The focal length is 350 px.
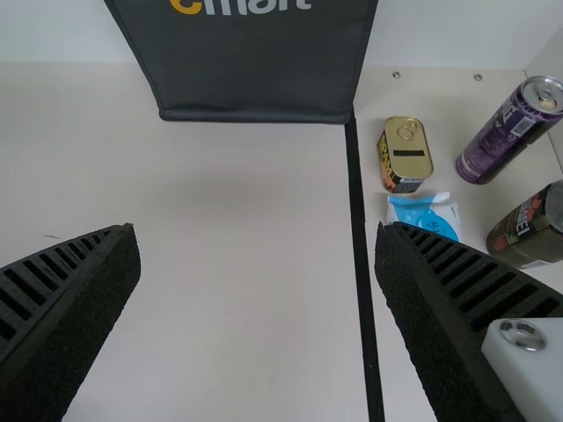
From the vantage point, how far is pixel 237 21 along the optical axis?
0.392m

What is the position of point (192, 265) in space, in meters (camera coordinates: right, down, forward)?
(-0.116, 0.071, 0.444)

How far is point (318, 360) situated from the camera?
40.0 cm

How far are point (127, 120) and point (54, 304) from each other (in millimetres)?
531

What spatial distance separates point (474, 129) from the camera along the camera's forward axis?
544 millimetres

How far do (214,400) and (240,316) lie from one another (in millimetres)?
95

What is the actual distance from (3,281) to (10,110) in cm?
62.2

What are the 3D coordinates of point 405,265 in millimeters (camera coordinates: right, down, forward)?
(32, 14, 90)

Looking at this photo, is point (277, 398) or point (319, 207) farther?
point (319, 207)

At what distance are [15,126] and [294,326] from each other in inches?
20.53

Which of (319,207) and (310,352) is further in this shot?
(319,207)

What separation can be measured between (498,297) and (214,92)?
48.0cm

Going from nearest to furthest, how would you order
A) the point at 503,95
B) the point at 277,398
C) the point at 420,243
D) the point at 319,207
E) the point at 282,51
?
the point at 420,243, the point at 277,398, the point at 282,51, the point at 319,207, the point at 503,95

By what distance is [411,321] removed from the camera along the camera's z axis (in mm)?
86

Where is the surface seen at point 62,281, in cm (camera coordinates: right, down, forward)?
(-5.2, 1.7, 8.1)

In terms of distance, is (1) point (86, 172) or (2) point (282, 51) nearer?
(2) point (282, 51)

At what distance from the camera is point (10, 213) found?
0.471 meters

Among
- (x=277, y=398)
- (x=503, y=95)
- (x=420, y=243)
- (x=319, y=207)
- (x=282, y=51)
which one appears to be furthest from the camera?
(x=503, y=95)

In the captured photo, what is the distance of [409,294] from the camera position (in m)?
0.087

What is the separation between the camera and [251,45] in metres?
0.421

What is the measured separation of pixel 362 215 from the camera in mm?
477

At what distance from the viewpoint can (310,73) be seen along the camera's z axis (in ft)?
1.510

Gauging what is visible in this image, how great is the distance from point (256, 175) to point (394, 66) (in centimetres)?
32.2
